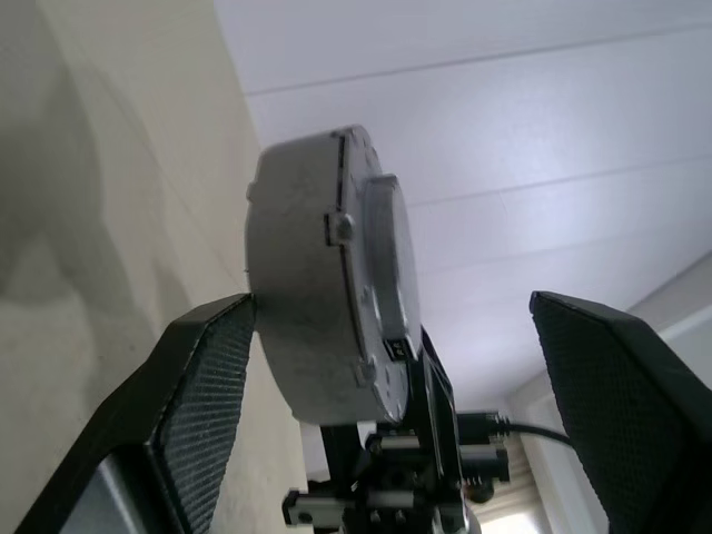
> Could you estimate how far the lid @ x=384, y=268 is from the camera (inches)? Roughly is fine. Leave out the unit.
4
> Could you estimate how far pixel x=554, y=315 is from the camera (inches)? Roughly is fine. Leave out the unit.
4
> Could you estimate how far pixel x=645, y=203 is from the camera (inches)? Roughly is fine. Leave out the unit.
34
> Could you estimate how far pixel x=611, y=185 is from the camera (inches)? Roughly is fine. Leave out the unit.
33
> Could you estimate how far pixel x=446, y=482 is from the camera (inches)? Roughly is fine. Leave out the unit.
7
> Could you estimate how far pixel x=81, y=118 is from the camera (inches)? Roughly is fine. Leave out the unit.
8
